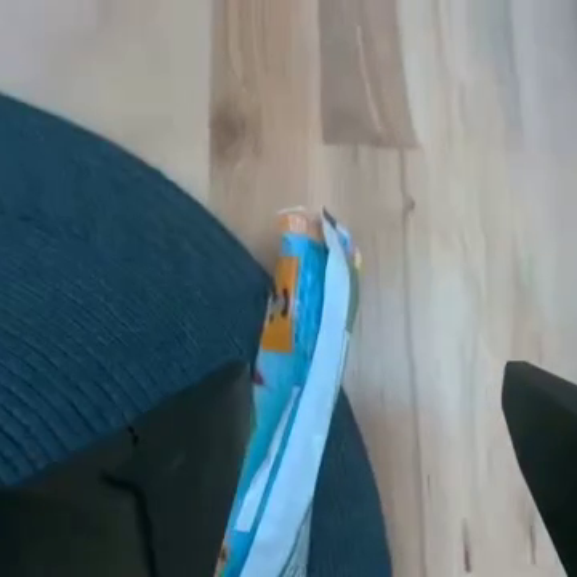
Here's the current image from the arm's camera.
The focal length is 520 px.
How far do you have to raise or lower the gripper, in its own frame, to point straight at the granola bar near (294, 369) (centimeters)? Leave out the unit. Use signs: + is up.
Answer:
-2.5
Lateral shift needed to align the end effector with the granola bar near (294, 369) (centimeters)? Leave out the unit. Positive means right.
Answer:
-2.1
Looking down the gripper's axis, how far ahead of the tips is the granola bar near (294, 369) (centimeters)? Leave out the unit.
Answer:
4.9
